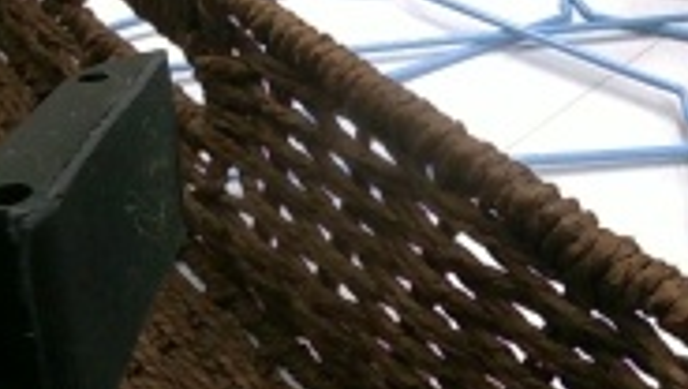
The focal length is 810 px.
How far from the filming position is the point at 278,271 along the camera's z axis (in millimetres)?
214

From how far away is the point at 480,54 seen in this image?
36.1 centimetres

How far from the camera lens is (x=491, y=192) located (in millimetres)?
140

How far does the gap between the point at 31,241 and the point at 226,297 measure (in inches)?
7.27

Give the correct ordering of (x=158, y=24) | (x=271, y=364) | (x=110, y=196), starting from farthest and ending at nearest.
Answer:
(x=271, y=364)
(x=158, y=24)
(x=110, y=196)

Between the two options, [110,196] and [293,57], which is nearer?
[110,196]

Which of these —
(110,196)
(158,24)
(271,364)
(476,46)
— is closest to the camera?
(110,196)

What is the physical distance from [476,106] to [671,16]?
0.399 feet

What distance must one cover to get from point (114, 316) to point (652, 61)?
0.326 m

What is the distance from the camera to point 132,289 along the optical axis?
9.7 centimetres

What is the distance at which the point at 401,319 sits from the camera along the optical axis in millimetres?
179

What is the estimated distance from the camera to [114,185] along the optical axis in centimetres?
9.1

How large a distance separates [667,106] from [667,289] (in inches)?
9.57

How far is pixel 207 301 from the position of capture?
0.260 meters

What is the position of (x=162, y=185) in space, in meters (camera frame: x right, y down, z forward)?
(-0.023, -0.001, 0.106)

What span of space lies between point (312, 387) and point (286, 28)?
0.363ft

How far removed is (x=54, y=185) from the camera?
7.9 centimetres

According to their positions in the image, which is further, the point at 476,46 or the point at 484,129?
the point at 476,46

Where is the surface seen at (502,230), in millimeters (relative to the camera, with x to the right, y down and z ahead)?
(28, 6, 141)

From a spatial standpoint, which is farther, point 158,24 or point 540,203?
point 158,24

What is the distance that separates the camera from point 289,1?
0.388m

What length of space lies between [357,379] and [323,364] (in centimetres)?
2.1

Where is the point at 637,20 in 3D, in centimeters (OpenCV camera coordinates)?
(14.0, -8.3, 37.5)
